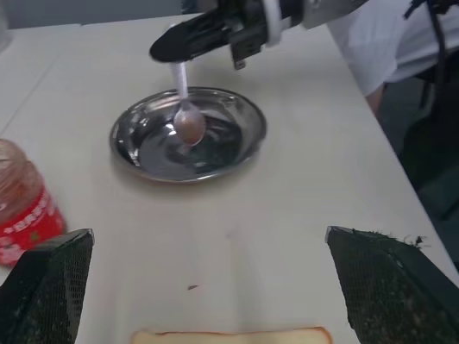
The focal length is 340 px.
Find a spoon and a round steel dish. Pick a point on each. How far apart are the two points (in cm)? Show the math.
Spoon: at (189, 122), depth ≈ 31.6 cm
Round steel dish: at (145, 142), depth ≈ 32.5 cm
Offset in the image plane ≈ 4.5 cm
Depth offset = 32.5 - 31.6 = 0.9 cm
Straight-line distance = √(offset in the image plane² + depth offset²) = √(4.5² + 0.9²) = 4.6 cm
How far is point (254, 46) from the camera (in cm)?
28.6
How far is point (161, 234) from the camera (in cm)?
25.6
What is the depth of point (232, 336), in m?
0.193
